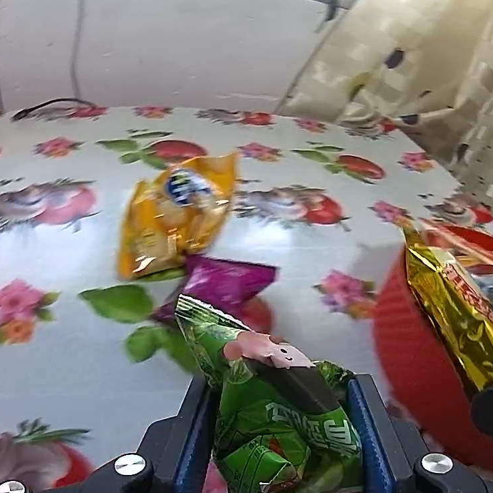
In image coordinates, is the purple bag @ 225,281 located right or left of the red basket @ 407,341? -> left
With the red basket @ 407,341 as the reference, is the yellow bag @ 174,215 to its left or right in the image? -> left
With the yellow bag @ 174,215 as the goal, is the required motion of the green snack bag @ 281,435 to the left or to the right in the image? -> left
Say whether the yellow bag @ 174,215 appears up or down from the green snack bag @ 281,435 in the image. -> up
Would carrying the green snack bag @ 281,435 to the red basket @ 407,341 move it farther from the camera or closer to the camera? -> farther
